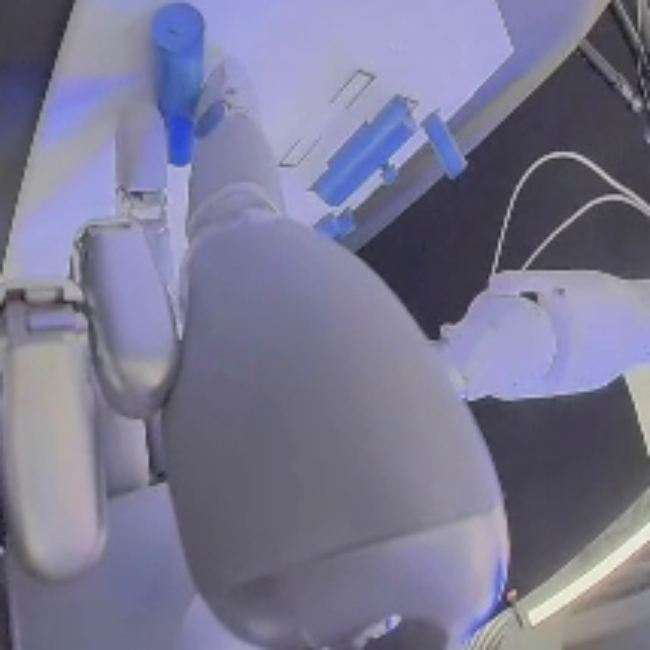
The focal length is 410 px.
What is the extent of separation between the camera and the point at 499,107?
1.918 feet

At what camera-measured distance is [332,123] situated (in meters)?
0.183

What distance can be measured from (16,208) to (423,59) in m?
0.214

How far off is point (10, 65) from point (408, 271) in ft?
2.884

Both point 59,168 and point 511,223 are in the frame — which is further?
point 511,223

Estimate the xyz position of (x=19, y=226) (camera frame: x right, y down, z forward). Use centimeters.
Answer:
(-10.5, -2.5, 11.3)

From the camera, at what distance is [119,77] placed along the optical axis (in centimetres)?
9.3

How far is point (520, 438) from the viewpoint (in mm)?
1079

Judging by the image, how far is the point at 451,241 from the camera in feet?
2.810

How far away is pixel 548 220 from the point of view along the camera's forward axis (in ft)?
2.540

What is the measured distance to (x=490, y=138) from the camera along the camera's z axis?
757mm

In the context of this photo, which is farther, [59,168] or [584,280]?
[584,280]

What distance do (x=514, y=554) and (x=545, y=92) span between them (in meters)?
0.959

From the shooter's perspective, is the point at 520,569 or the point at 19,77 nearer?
the point at 19,77

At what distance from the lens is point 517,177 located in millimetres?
764

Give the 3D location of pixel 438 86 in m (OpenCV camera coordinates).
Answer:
(0.087, -0.130, 0.271)

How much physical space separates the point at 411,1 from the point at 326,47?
48 mm

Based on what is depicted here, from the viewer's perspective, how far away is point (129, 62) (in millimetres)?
91

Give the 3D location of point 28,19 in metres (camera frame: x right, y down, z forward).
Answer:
(-0.065, -0.054, 0.064)

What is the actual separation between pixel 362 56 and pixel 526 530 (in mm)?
1235

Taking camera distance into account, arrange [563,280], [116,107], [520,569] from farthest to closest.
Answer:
[520,569], [563,280], [116,107]

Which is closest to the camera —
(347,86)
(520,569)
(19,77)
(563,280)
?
(19,77)
